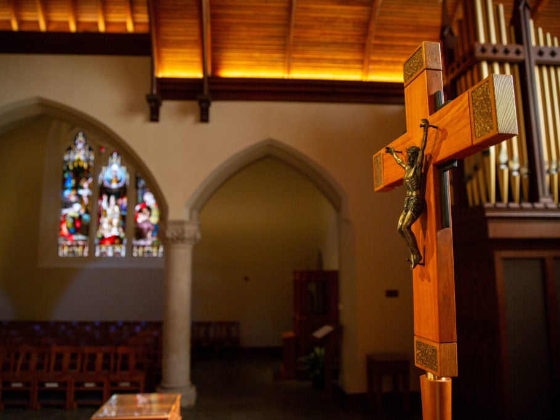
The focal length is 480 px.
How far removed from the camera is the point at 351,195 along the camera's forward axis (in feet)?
22.5

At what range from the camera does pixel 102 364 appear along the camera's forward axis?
6724mm

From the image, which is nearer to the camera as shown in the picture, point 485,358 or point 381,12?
point 485,358

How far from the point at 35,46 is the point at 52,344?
420 centimetres

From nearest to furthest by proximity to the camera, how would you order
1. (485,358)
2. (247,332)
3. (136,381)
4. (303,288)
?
(485,358), (136,381), (303,288), (247,332)

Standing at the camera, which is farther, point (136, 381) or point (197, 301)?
point (197, 301)

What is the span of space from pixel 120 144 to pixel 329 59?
321 centimetres

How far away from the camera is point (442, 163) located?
6.76ft

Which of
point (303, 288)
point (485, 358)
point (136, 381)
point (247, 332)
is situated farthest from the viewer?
point (247, 332)

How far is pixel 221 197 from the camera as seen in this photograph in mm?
11218

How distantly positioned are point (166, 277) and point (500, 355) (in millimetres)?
4293

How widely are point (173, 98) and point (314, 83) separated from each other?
2.01m

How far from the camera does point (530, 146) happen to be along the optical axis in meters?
4.70

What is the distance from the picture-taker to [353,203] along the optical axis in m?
6.85

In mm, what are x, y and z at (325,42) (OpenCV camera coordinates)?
(639, -2355, 6732)

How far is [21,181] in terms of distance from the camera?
10.8m

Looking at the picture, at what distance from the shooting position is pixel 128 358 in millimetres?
6528

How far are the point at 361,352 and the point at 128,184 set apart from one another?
716 centimetres

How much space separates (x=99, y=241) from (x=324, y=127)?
669 cm

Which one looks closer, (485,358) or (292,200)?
(485,358)

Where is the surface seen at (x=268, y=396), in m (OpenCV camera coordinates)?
(-0.16, 2.73, 7.00)

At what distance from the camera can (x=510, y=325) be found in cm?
456

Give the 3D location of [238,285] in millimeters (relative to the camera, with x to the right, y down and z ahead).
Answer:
(-961, 1735, 10937)
